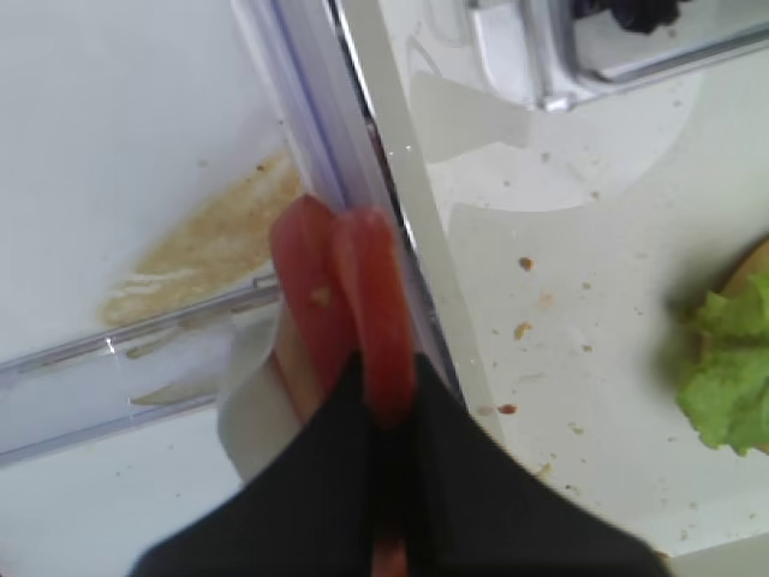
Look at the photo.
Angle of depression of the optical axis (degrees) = 60
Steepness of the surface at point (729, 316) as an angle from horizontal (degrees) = 63
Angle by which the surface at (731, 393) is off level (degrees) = 7
